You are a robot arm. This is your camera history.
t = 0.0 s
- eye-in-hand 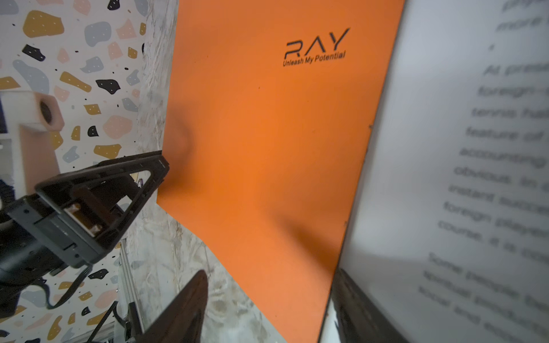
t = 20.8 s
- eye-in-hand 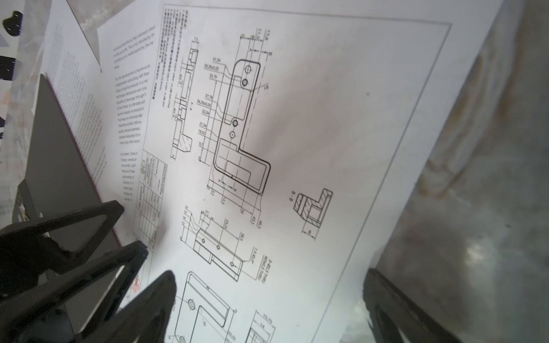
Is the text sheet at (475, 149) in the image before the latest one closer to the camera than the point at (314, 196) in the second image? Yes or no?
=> Yes.
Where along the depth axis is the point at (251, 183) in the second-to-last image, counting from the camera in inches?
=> 5.5
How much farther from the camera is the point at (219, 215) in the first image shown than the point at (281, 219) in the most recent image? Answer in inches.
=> 1.9
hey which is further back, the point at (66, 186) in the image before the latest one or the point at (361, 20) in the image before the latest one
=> point at (66, 186) in the image before the latest one
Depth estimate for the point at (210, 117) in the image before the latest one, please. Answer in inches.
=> 7.0
